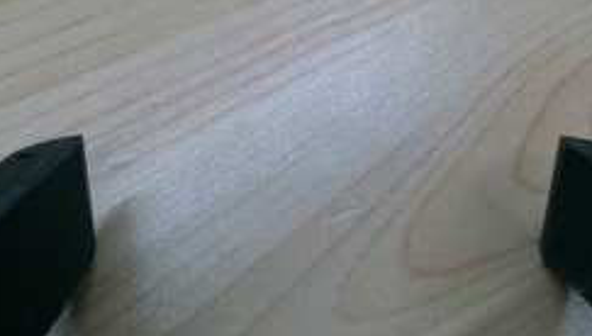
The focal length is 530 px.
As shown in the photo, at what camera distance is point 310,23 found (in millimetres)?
123

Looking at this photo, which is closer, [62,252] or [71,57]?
[62,252]

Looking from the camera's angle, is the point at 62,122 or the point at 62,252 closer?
the point at 62,252

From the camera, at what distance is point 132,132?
10.9 centimetres

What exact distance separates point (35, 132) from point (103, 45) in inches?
1.00

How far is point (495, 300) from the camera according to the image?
99 millimetres

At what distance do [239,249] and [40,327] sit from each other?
38mm

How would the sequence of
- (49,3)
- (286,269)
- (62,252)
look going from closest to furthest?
(62,252) < (286,269) < (49,3)

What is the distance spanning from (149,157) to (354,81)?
0.047m

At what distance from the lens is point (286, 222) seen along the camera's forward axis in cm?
10.3

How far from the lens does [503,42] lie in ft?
0.404

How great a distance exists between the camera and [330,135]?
11.1cm

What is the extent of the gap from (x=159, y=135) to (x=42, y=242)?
0.134 feet

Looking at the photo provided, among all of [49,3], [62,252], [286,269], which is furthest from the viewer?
[49,3]

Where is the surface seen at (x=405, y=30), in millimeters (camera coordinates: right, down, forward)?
(25, -32, 123)

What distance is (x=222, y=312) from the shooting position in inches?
3.75

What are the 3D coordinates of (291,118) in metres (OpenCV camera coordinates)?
(-0.001, -0.011, 0.112)

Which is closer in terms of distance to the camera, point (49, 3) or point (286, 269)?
point (286, 269)

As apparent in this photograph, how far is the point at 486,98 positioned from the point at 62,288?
0.092 metres

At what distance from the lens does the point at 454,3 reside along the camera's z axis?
12.7 centimetres

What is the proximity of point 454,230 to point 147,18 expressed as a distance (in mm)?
82

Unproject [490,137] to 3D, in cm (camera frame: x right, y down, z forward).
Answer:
(4.1, -0.7, 11.3)

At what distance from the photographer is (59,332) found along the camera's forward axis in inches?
3.64
